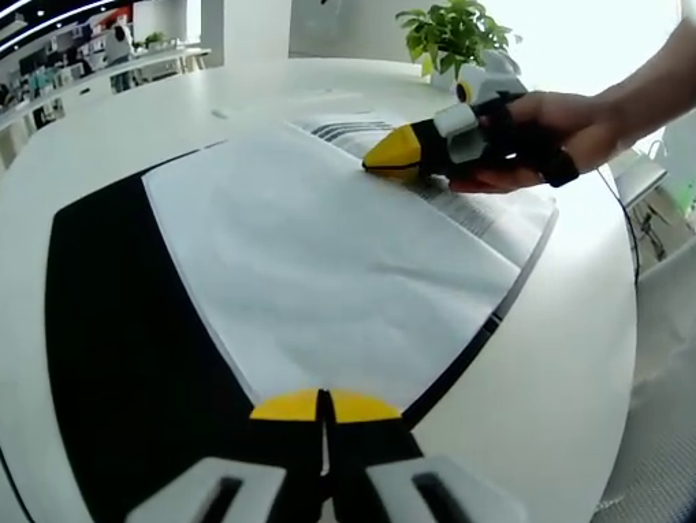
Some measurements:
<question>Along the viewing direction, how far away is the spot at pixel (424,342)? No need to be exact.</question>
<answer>approximately 146 mm</answer>
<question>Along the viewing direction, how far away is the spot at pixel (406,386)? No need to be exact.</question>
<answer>approximately 129 mm</answer>
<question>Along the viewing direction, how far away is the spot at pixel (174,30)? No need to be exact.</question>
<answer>approximately 3362 mm</answer>
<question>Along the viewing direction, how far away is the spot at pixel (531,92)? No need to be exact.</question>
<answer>approximately 170 mm</answer>
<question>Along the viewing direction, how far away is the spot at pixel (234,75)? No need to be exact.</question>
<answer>approximately 606 mm</answer>
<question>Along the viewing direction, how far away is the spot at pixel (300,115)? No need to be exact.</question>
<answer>approximately 377 mm</answer>
